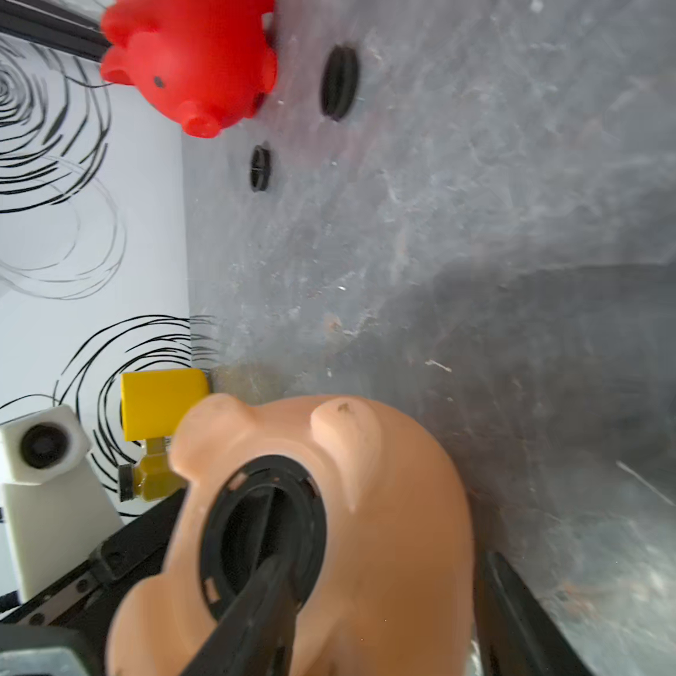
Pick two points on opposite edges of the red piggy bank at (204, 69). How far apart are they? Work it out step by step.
Real size ≈ 12.6 cm
Opposite edges: (100, 69), (276, 69)
Size in the image = 276 − 100 = 176 px
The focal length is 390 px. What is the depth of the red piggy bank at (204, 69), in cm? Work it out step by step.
Depth = focal length × real size ÷ size in the image = 390 × 12.6 ÷ 176 = 27.9 cm
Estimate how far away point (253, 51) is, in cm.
28.9
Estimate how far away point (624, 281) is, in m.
0.110
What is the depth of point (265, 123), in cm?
33.2
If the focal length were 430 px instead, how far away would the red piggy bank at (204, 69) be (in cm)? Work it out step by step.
Depth = focal length × real size ÷ size in the image = 430 × 12.6 ÷ 176 = 30.8 cm
